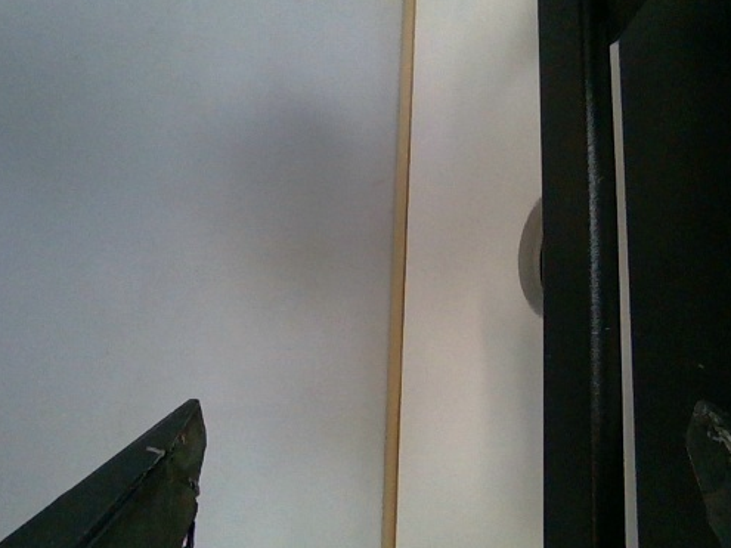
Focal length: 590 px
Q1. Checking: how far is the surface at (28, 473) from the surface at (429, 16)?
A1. Around 23.5 centimetres

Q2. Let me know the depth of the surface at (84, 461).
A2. Around 20.7 centimetres

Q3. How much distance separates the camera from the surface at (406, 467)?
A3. Around 22.9 centimetres

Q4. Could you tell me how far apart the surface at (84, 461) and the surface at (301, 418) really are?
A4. Around 7.9 centimetres

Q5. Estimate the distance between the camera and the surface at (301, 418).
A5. Around 23.8 centimetres

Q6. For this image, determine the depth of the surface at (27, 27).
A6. Around 22.3 centimetres

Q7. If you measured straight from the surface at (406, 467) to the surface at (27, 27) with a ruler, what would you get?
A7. Around 22.0 centimetres

